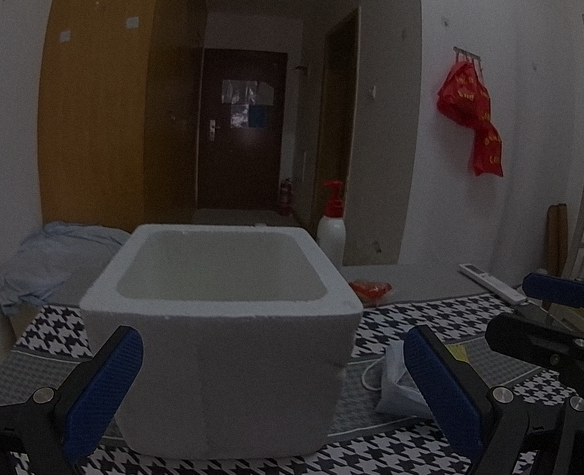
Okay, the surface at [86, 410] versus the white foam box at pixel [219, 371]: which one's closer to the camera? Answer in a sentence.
Pretty sure it's the surface at [86, 410].
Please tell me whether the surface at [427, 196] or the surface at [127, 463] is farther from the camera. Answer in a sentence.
The more distant is the surface at [427, 196].
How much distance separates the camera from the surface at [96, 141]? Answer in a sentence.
It's about 1209 millimetres away.
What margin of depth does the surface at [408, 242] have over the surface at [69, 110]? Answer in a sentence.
Depth difference is 450 millimetres.
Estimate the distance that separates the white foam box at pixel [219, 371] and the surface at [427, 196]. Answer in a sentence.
It's about 1547 millimetres.
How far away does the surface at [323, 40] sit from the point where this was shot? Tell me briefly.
2699 millimetres from the camera.
